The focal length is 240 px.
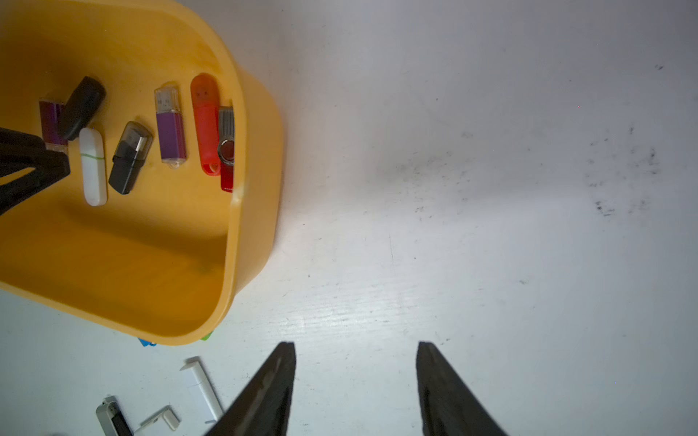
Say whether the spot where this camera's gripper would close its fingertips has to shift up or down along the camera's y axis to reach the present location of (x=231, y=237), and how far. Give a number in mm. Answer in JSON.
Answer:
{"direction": "up", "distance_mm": 41}

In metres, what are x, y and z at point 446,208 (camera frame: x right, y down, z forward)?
(0.065, -0.005, 0.160)

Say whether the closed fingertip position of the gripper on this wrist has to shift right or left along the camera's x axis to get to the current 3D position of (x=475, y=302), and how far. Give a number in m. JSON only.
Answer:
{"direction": "right", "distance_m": 0.086}

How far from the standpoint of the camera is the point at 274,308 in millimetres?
196

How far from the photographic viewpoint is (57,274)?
0.543ft

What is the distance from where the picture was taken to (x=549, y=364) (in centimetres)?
16.5

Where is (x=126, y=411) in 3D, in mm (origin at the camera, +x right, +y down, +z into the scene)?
(-229, 187, 252)

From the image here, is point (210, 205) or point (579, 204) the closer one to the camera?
point (579, 204)

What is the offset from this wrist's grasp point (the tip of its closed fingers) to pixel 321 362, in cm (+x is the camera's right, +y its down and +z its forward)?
(-2.2, 5.8, 10.1)

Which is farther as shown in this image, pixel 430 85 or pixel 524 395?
pixel 524 395

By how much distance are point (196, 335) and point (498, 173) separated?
0.639 ft

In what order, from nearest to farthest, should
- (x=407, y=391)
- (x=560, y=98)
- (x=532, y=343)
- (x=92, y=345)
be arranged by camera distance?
(x=560, y=98) < (x=532, y=343) < (x=407, y=391) < (x=92, y=345)

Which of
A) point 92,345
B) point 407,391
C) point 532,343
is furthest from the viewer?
point 92,345

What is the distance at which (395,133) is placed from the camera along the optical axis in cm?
15.8

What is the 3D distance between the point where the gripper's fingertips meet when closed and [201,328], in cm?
8.6

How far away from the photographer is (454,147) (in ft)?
0.503

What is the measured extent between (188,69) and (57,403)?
365mm

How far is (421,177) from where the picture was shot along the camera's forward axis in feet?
0.524

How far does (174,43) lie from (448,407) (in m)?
0.217

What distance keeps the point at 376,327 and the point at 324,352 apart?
0.158ft

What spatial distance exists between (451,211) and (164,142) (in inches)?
8.32

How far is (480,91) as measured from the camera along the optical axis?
146mm

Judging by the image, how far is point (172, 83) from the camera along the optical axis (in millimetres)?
181

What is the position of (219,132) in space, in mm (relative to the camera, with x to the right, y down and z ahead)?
(-89, -55, 170)

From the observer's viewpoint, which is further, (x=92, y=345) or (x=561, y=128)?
(x=92, y=345)

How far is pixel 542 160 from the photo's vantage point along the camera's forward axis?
0.146m

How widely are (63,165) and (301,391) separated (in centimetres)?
26.8
